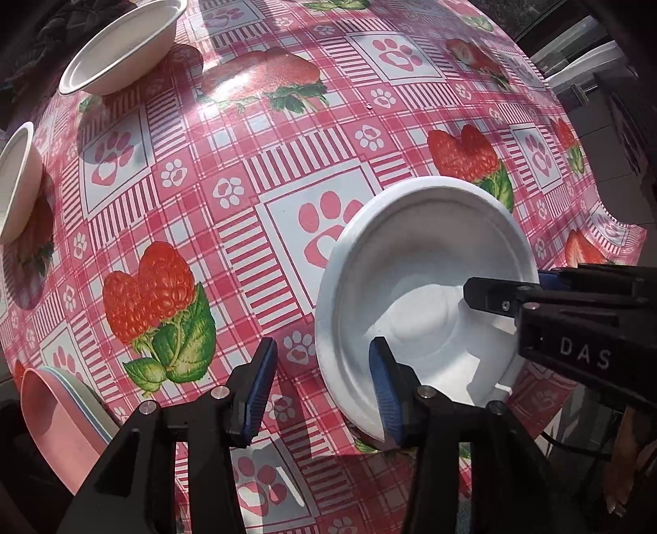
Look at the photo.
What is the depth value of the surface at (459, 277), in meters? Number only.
0.135
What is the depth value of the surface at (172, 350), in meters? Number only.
0.123
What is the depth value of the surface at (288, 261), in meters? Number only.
0.132
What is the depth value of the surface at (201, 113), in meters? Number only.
0.122
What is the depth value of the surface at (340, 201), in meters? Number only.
0.135
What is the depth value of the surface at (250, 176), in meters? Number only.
0.128
